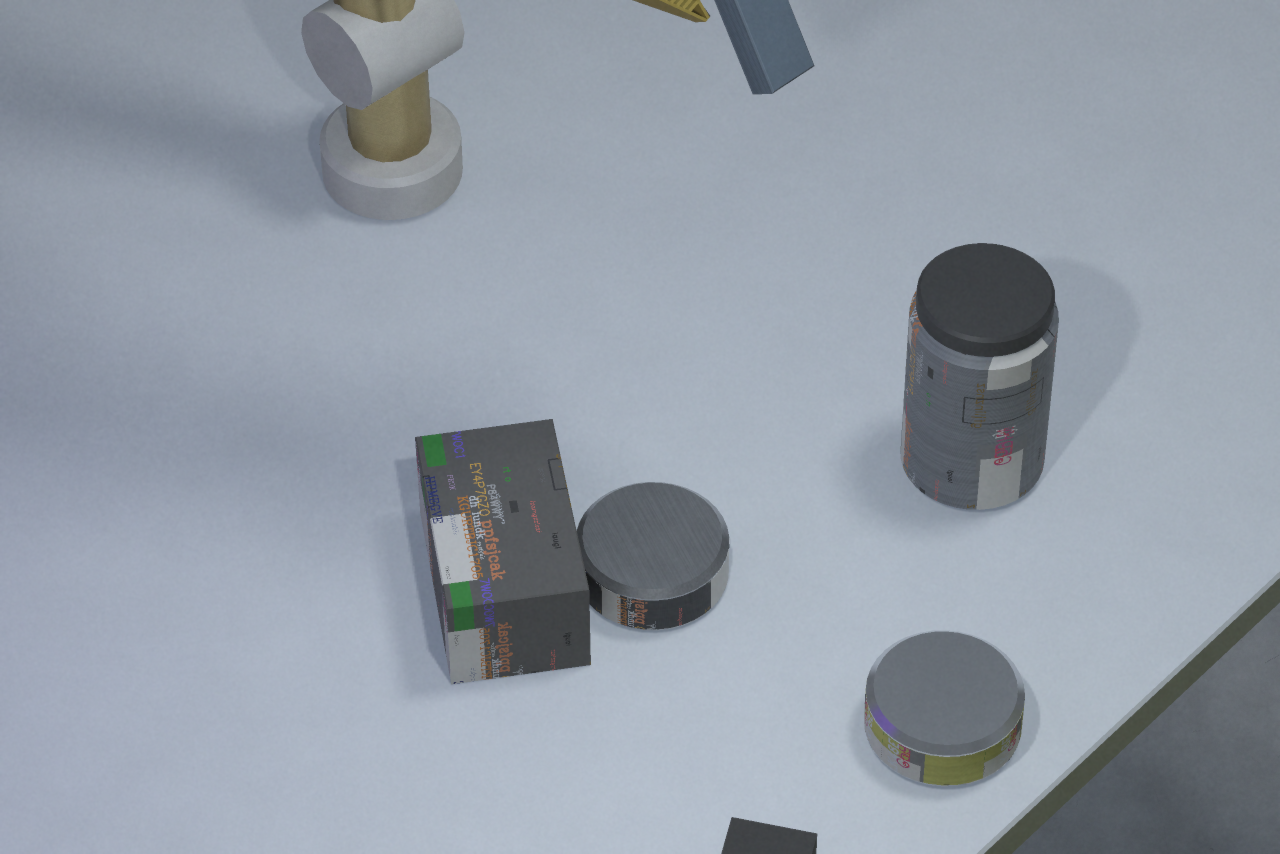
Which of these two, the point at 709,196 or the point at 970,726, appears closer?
the point at 970,726

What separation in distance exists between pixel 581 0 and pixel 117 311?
38.3 centimetres

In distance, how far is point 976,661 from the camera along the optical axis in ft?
7.234

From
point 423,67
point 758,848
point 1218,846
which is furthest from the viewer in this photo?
point 1218,846

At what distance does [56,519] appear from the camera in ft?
7.616

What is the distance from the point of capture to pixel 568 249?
96.89 inches

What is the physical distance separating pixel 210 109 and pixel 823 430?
458mm

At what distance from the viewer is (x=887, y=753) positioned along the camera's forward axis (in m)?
2.189

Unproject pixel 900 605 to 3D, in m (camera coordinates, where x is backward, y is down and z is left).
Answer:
(-2.276, 0.099, -0.144)

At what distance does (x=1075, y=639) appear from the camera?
2.259 metres

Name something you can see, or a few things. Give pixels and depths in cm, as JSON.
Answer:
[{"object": "jar", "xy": [979, 376], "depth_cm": 223.2}, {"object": "box", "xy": [503, 551], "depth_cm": 221.7}]

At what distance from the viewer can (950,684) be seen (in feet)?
7.200

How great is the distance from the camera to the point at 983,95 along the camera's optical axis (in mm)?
2548

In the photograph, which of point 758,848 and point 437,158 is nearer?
point 758,848

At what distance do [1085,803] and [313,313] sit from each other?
3.563 feet

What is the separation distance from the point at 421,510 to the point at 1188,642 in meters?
0.432

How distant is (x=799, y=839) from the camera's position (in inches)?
83.24

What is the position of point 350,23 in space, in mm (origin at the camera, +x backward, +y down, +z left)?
(-2376, -233, 167)
